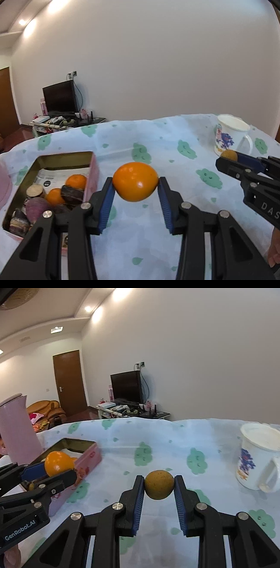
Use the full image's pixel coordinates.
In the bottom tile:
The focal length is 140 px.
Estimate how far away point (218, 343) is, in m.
0.895
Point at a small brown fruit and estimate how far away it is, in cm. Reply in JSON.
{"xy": [159, 484], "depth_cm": 10.9}
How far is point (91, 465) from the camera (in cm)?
28.8
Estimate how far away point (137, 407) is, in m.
1.729
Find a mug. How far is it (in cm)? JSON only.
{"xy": [261, 458], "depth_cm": 16.9}
